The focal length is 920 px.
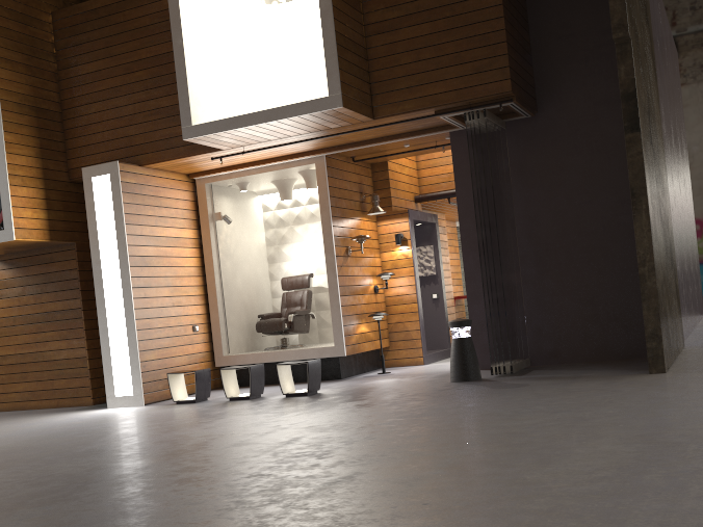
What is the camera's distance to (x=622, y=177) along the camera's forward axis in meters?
11.0

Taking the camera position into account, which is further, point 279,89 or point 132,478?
point 279,89

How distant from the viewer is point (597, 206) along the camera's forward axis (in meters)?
11.1

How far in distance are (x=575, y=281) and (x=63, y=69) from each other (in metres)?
7.25

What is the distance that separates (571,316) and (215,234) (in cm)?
507

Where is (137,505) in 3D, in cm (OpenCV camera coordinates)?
(-113, 128, 477)

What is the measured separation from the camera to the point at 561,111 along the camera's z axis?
11.3 meters

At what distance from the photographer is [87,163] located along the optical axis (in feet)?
40.2

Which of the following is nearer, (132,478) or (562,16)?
(132,478)

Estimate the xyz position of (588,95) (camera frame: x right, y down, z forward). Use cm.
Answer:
(279, -198, 1119)

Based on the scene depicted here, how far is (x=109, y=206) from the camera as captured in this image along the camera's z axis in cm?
1154

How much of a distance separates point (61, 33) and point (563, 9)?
6.50 m

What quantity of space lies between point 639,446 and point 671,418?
1035 mm

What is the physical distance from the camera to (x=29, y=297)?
12643 mm

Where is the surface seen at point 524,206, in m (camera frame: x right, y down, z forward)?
(2.12, -0.69, 11.46)

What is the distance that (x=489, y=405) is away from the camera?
769 cm

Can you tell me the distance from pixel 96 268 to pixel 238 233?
2.70m

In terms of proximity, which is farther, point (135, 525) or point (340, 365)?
point (340, 365)

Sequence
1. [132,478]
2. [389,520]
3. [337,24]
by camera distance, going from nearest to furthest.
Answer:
[389,520] < [132,478] < [337,24]

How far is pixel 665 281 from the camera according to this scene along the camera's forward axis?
32.7ft

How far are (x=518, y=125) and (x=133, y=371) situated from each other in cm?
565

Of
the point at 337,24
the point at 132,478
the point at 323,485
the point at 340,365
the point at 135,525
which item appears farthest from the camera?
the point at 340,365

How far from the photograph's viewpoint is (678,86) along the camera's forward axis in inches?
765
